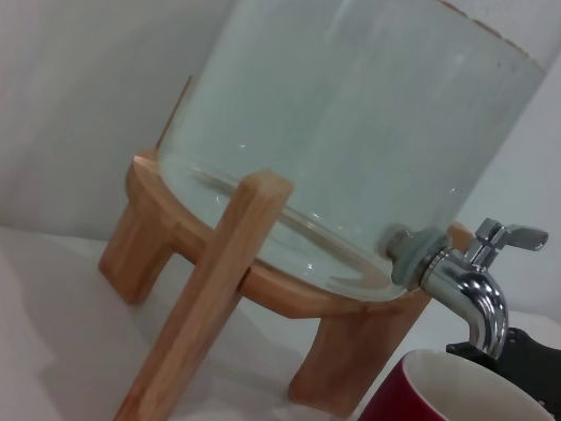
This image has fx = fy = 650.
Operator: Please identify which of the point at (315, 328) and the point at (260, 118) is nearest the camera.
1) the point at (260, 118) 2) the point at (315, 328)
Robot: 1) the point at (260, 118)
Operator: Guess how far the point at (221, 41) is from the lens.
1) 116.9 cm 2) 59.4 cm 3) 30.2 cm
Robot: 3) 30.2 cm
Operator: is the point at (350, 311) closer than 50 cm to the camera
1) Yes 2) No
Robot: 1) Yes
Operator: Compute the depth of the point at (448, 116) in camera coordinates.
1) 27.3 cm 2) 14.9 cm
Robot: 1) 27.3 cm
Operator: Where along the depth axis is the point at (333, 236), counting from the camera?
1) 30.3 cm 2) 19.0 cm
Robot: 1) 30.3 cm
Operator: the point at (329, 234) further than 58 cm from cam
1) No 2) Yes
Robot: 1) No
